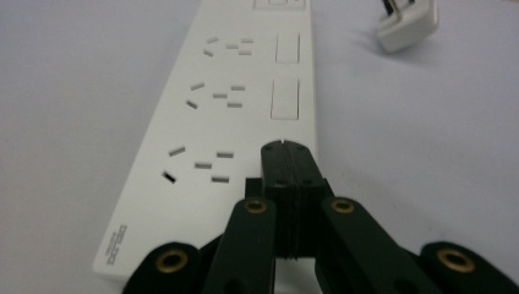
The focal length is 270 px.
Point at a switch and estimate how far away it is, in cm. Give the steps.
Pixel: (285, 86)
Endpoints: (272, 98), (298, 98)
Apparent span = 298 - 272 = 26 px
Actual span ~ 1.4 cm
Depth = focal length * actual span / apparent span = 270 * 1.4 / 26 = 14.5 cm
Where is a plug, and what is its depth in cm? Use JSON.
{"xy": [409, 22], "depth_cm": 17.2}
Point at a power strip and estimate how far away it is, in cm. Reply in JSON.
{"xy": [236, 103], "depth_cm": 14.1}
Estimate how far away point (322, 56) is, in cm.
19.7
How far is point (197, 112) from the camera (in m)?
0.139
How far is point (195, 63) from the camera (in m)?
0.163
